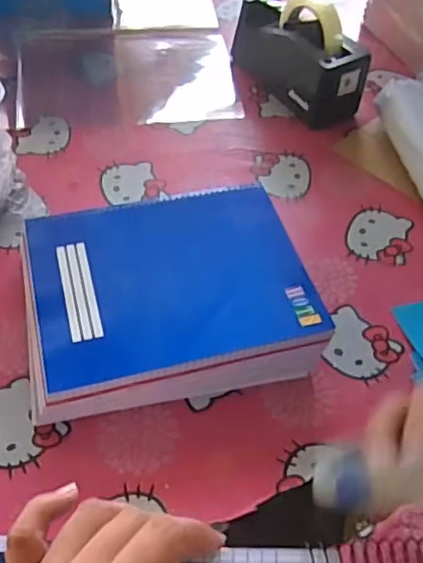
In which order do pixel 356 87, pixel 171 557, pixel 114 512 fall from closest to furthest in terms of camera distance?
pixel 171 557
pixel 114 512
pixel 356 87

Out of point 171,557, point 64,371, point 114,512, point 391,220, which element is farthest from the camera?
point 391,220

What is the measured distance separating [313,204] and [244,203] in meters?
0.118

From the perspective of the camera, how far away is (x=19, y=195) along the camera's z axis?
0.692 meters

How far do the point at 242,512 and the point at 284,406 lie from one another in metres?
0.103

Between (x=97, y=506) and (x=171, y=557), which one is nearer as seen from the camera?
(x=171, y=557)

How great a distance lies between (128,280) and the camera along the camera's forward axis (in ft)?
1.869

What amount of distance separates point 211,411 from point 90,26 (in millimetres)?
697

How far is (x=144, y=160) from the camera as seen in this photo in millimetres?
754

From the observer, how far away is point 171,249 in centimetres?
59.7

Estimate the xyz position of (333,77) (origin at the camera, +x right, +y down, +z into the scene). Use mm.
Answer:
(151, -253, 762)

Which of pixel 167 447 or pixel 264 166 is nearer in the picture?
pixel 167 447

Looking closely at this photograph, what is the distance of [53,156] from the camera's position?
75.6 centimetres

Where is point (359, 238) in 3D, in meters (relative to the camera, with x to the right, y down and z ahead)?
(0.165, -0.049, 0.689)

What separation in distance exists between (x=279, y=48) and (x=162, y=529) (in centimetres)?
70.6

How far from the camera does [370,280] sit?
0.653m

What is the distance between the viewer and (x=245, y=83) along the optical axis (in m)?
0.875

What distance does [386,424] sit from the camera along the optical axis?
0.288m

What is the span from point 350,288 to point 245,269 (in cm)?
12.9

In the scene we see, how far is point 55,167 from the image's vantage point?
742 millimetres

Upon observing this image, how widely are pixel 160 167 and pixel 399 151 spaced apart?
29.1 centimetres

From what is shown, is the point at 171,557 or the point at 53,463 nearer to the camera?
the point at 171,557

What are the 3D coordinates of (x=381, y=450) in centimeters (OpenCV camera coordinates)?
(7.6, 7.6, 27.7)
